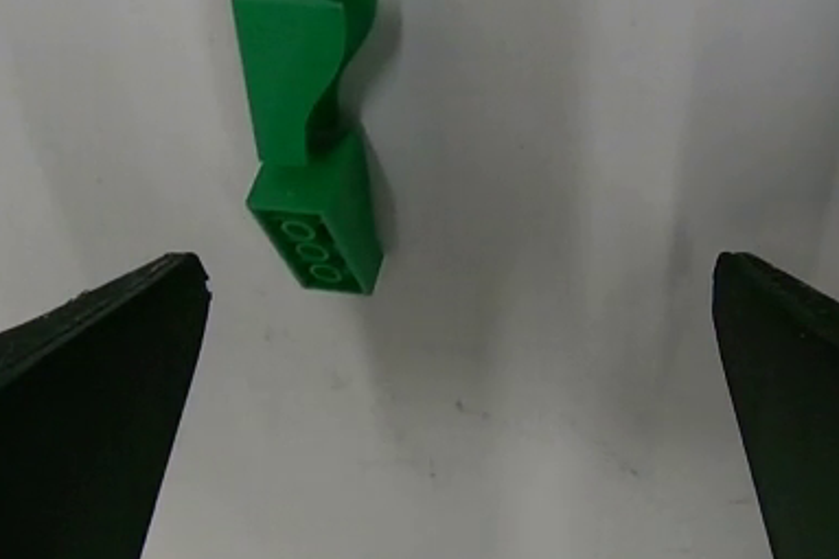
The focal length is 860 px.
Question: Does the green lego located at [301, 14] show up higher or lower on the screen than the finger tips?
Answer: Higher.

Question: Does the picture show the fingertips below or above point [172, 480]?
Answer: Above.

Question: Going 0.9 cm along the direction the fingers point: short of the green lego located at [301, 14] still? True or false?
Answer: True.

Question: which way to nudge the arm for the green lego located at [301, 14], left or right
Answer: Left.

